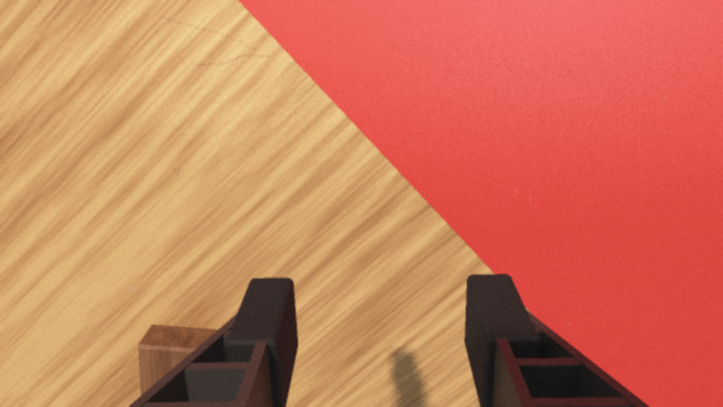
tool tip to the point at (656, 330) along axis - 10.9 cm
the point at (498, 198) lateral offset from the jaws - Right: 4.4 cm
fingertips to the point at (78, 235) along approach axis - 11.0 cm
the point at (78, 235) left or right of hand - Left
